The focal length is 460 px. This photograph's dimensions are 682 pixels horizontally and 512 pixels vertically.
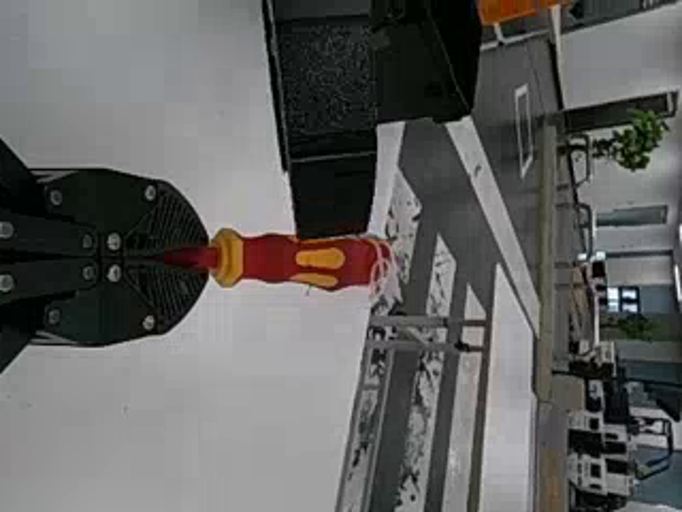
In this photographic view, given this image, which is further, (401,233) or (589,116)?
(589,116)

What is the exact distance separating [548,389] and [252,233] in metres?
6.738

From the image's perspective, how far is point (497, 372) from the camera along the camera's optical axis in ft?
3.970

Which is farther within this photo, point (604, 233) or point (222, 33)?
point (604, 233)

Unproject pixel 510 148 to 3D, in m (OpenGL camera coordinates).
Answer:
(2.031, 1.289, -5.488)

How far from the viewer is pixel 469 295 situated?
11.974 ft

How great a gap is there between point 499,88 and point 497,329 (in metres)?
4.708

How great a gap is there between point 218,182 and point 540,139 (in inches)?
327.39

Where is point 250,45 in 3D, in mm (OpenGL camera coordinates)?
(-87, 203, -448)

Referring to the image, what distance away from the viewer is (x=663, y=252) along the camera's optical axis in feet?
37.819

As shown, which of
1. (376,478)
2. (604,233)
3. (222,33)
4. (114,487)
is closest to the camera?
(114,487)

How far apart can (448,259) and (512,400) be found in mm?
1987

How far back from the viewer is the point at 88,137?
306mm

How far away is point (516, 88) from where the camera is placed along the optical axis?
6.100m

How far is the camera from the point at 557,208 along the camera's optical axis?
7.863 meters

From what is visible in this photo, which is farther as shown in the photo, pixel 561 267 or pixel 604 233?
pixel 604 233

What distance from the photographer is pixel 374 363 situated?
221.9cm

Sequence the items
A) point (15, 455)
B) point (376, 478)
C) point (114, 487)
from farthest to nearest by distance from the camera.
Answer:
point (376, 478), point (114, 487), point (15, 455)

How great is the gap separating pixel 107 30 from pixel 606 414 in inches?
411.41

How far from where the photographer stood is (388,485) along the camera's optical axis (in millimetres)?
2280

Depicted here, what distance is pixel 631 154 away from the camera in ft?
26.067

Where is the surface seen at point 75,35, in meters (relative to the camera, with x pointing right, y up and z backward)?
(-0.173, 0.144, -0.303)
